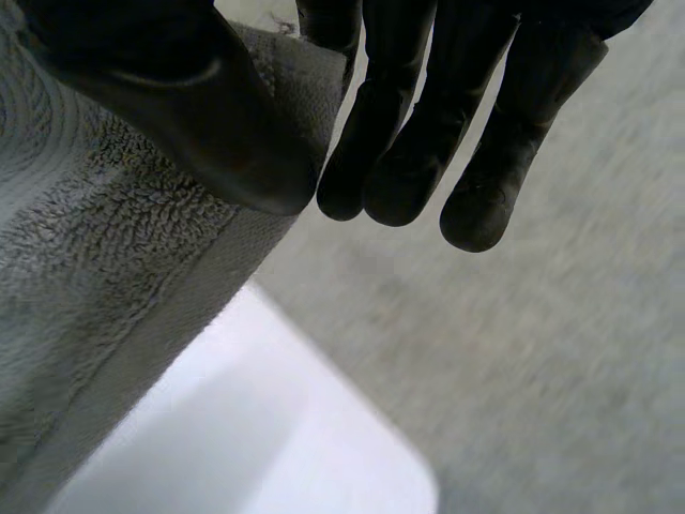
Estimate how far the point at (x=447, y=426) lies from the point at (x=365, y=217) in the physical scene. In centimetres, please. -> about 33.3 cm
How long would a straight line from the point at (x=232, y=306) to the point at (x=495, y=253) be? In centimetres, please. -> about 37.1 cm
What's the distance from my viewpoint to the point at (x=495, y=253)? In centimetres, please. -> about 56.5 cm
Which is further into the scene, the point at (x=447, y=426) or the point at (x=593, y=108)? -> the point at (x=447, y=426)
